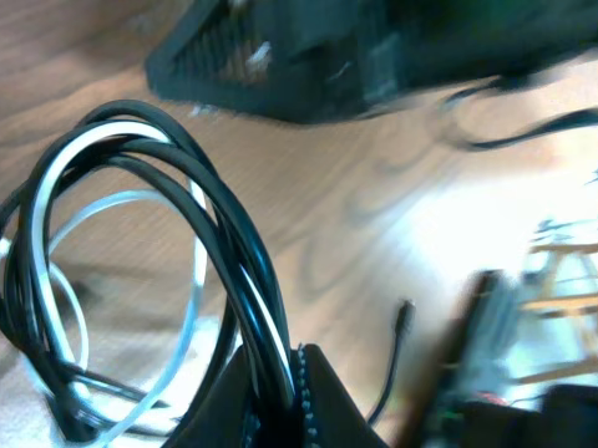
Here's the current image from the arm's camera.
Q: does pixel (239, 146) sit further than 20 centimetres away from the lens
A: Yes
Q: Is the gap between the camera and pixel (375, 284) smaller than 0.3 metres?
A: No
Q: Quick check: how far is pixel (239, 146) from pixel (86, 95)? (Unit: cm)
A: Roughly 12.0 centimetres
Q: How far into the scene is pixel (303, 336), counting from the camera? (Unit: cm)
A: Roughly 33.9 centimetres
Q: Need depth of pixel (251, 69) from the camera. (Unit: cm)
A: Roughly 12.4 centimetres
